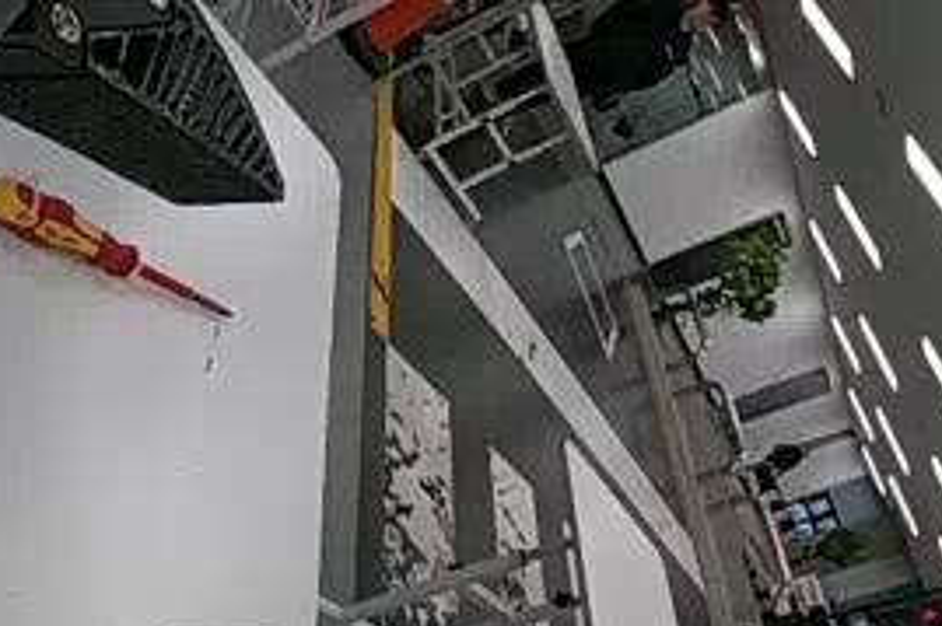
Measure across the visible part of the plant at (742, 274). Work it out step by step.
Actual size ~ 88.9 cm
Opposite edges: (735, 312), (750, 237)
Apparent size = sqrt((750 - 735)**2 + (312 - 237)**2) = 76 px
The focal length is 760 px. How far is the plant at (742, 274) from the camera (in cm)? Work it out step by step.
Distance = focal length * actual size / apparent size = 760 * 88.9 / 76 = 889.0 cm
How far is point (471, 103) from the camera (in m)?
4.29
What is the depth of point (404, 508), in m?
2.31
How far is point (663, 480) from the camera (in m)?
6.52
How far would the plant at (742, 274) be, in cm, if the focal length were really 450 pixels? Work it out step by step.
Distance = focal length * actual size / apparent size = 450 * 88.9 / 76 = 526.4 cm
